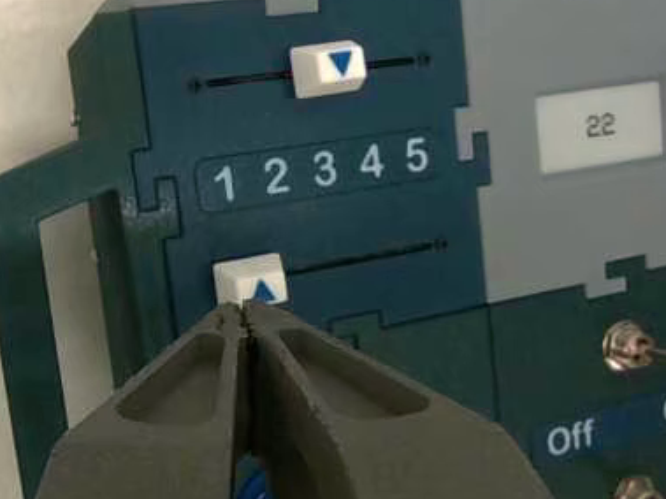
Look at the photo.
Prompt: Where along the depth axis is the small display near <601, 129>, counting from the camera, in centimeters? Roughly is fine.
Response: 26 centimeters.

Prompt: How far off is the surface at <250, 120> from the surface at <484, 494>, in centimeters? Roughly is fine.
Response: 15 centimeters.

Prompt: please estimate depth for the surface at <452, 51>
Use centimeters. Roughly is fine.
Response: 23 centimeters.

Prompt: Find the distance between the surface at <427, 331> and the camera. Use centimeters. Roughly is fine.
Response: 24 centimeters.

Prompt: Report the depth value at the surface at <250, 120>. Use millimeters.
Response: 209 millimeters.

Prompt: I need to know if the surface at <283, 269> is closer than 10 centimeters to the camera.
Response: No.

